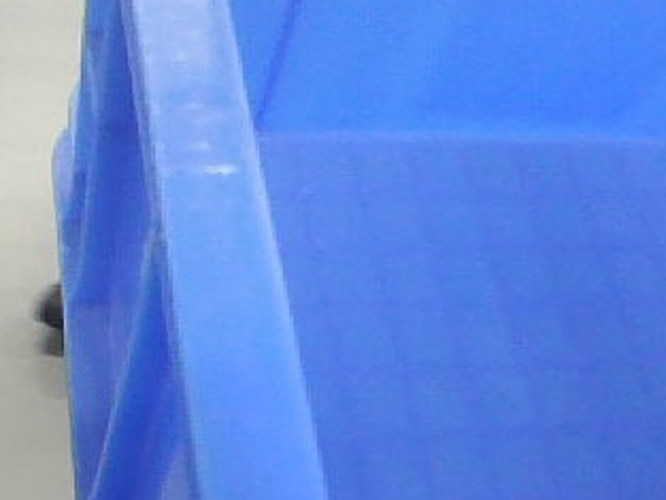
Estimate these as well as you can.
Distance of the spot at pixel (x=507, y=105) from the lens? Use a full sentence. From the viewpoint of this photo, the spot at pixel (x=507, y=105) is 374 millimetres away.
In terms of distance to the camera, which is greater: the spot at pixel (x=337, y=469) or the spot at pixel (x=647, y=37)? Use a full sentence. In this photo, of the spot at pixel (x=337, y=469) and the spot at pixel (x=647, y=37), the more distant one is the spot at pixel (x=647, y=37).
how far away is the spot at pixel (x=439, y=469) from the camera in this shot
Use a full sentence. The spot at pixel (x=439, y=469) lies at roughly 313 millimetres from the camera.
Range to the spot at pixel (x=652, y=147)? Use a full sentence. The scene depth at the spot at pixel (x=652, y=147) is 402 millimetres.
